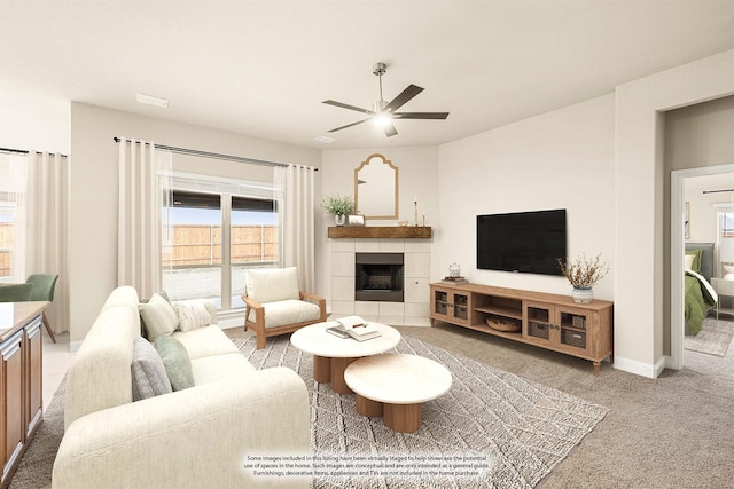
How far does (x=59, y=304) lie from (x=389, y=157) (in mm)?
4696

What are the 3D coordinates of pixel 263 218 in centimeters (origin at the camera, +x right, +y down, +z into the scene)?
(-153, -39, 485)

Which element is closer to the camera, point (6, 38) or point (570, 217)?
point (6, 38)

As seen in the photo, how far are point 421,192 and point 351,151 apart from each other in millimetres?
1258

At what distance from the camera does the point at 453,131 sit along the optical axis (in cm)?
431

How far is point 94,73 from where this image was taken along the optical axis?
283cm

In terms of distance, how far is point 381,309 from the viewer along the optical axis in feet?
16.4

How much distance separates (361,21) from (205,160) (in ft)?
9.73

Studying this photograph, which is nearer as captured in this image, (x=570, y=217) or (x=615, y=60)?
(x=615, y=60)

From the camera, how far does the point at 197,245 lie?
14.3 ft

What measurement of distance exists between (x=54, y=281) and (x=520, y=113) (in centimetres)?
549

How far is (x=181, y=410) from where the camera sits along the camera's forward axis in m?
1.11

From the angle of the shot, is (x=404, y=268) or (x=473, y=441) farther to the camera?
(x=404, y=268)

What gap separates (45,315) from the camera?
3852 millimetres

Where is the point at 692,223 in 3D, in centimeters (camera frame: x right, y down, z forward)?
(316, -20, 321)

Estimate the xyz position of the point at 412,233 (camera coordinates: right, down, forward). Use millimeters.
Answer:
(658, -167, 4793)

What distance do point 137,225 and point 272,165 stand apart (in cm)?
185

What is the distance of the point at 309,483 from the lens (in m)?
1.33

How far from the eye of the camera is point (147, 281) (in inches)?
147

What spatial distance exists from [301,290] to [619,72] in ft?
14.2

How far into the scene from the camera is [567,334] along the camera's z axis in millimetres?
3146

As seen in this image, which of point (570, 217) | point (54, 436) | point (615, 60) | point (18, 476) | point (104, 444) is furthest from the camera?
point (570, 217)

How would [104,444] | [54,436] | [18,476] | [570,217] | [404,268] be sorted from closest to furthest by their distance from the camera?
[104,444] → [18,476] → [54,436] → [570,217] → [404,268]
